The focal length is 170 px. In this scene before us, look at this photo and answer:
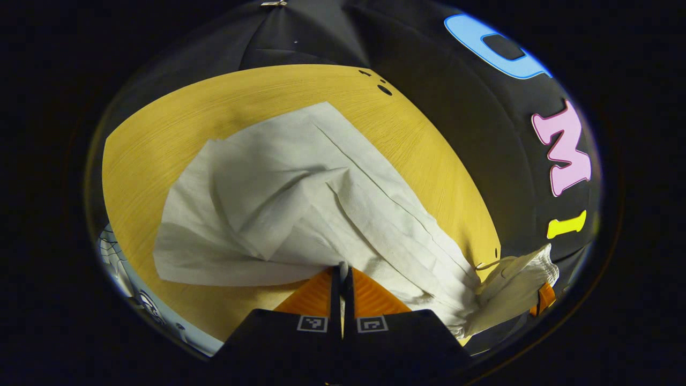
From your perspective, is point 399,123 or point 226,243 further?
point 399,123

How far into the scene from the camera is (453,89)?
29.1 centimetres

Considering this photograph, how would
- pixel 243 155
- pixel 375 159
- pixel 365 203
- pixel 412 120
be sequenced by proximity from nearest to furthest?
pixel 243 155 → pixel 365 203 → pixel 375 159 → pixel 412 120

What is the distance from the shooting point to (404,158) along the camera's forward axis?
10.64 inches

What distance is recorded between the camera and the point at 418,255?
0.190 metres

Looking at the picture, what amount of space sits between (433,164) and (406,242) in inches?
9.02

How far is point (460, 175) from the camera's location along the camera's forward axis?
0.402 metres

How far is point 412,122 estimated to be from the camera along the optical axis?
1.203ft

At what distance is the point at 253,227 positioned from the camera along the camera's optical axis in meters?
0.119

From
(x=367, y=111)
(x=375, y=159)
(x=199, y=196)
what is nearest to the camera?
(x=199, y=196)

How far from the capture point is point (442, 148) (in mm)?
406

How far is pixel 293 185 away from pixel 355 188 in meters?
0.066

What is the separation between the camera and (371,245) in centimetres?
16.5

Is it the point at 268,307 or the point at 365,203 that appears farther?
the point at 365,203

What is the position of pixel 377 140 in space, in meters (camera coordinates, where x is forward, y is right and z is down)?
(0.252, 0.054, -0.099)

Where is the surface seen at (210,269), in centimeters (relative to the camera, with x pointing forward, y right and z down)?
(8.9, -9.9, 6.3)

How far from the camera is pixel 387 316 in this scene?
60 mm

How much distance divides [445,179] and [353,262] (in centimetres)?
30.6

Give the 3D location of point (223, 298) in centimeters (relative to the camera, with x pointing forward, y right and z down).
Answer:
(8.7, -9.4, 9.2)

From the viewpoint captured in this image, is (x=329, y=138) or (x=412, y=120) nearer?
(x=329, y=138)

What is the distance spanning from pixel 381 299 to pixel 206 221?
0.140m

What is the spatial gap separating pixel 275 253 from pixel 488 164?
22.50 inches

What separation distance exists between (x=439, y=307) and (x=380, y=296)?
0.578 ft
